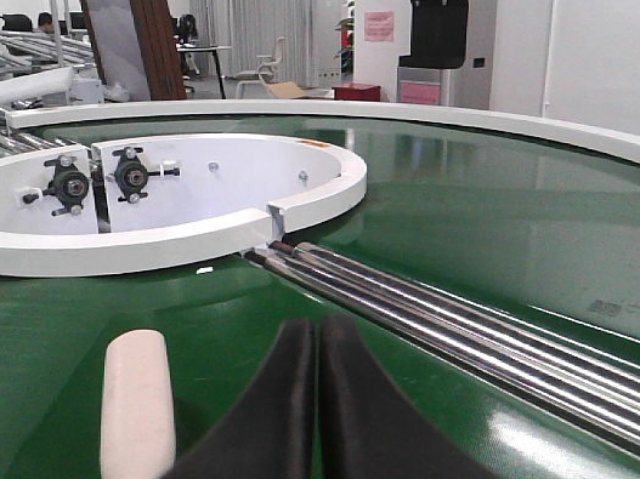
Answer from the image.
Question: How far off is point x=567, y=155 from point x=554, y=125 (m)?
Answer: 0.164 m

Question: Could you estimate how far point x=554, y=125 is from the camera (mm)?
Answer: 1273 mm

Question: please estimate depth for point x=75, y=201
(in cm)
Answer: 104.9 cm

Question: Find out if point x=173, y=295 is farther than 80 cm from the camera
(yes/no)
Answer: no

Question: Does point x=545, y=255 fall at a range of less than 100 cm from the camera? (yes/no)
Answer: yes

